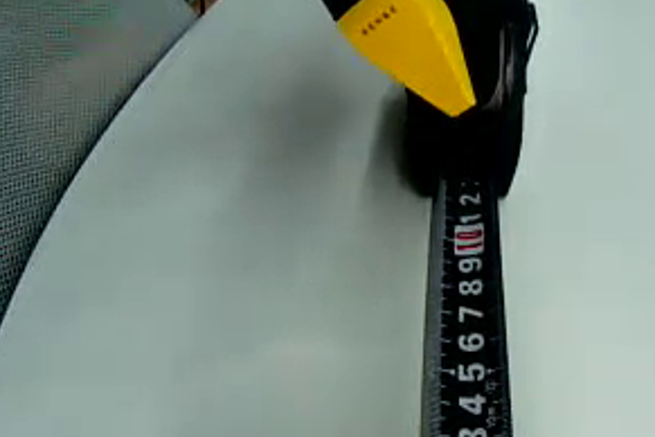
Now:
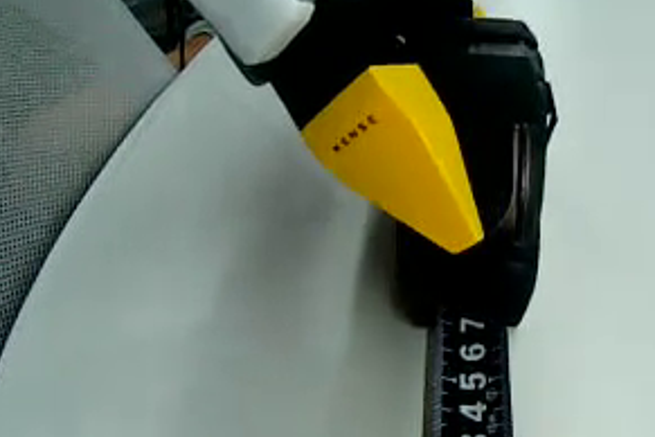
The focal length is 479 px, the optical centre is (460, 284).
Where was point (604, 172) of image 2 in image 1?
[592, 93]
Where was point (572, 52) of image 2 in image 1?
[567, 0]
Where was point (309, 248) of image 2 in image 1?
[332, 149]
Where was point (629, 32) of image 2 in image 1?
out of view
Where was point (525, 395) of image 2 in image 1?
[520, 258]
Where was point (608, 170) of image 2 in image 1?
[596, 92]
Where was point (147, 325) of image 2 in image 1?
[181, 217]
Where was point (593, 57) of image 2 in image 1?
[586, 4]
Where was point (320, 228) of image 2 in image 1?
[342, 134]
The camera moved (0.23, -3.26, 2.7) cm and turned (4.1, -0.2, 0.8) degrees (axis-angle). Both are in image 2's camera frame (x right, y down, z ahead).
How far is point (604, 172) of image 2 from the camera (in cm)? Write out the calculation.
Same point in image 1: (592, 93)
Lens distortion: too large to triangulate
Depth by eye ≈ 21.2 cm
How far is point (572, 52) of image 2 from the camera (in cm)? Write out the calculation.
Same point in image 1: (567, 0)
Lens distortion: too large to triangulate
Depth by eye ≈ 29.1 cm
